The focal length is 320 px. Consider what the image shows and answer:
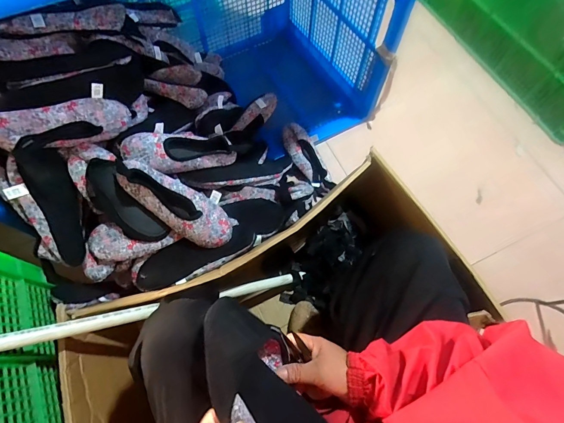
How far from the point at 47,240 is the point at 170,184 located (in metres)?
0.270

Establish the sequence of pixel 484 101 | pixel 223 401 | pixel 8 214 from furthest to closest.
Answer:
1. pixel 484 101
2. pixel 8 214
3. pixel 223 401

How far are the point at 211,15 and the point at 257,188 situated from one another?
73.3 centimetres

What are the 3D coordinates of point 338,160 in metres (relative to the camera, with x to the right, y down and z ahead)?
(0.188, -0.170, 1.075)

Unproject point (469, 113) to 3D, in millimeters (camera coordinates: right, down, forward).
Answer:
(715, -376, 1226)

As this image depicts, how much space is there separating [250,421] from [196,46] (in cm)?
117.8

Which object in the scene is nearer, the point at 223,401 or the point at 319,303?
the point at 223,401

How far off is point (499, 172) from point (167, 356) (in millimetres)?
1264

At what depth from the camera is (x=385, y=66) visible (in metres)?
0.941

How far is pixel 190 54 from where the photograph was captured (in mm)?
1085

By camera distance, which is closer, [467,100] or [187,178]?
[187,178]

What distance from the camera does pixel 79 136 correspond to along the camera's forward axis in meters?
0.660

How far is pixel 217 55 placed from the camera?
4.007 feet

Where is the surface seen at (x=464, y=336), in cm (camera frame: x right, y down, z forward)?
(23.3, 16.0, 41.0)

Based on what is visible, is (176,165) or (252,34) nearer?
(176,165)

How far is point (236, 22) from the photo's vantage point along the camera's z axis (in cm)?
119.2

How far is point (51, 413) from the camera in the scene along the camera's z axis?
54.2 centimetres

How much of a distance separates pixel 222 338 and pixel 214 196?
1.337 feet

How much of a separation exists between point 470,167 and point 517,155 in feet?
0.625

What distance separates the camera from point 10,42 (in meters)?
0.669

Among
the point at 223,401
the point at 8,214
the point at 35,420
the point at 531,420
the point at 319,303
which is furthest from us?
the point at 319,303

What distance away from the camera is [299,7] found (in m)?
1.177

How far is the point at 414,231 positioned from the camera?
71.3 centimetres
